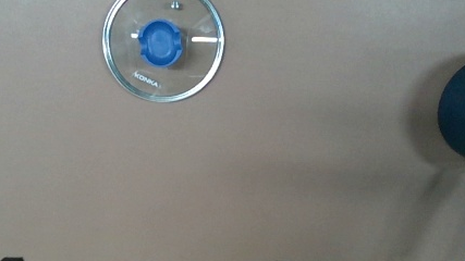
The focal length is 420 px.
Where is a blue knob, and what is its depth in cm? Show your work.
Pixel: (159, 37)
Edges: (157, 19), (163, 67)
Apparent span = sqrt((163 - 157)^2 + (67 - 19)^2) = 48 px
Physical span: about 6.2 cm
Depth = focal length * physical span / apparent span = 420 * 6.2 / 48 = 54.2 cm
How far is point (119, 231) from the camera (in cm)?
67.2
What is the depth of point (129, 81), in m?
0.62
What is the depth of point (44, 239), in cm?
68.1
